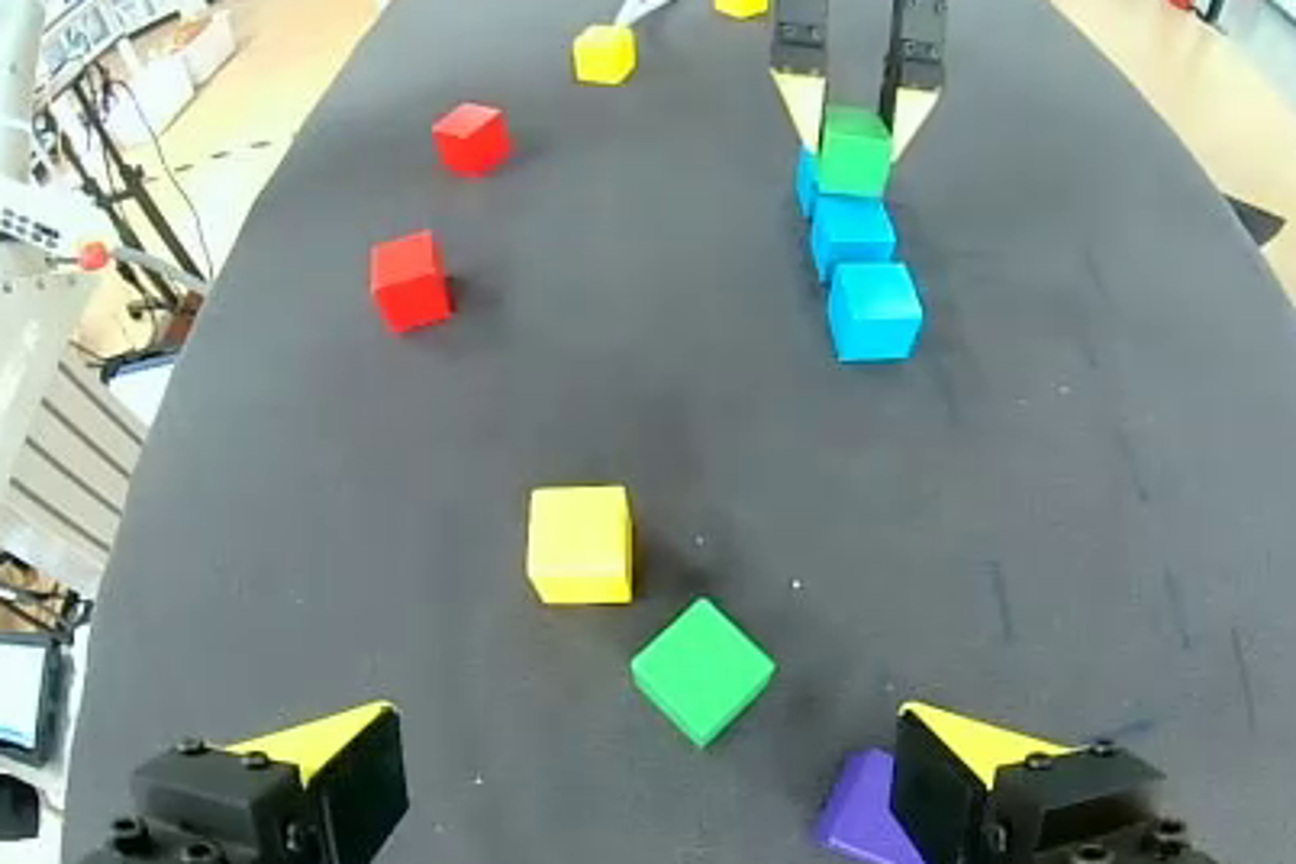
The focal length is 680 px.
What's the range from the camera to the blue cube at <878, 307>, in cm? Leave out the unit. 25
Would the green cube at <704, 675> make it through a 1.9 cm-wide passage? no
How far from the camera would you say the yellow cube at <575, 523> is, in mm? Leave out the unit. 210
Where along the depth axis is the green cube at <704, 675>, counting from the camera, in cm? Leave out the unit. 19
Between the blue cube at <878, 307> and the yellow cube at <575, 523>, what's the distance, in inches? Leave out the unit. 6
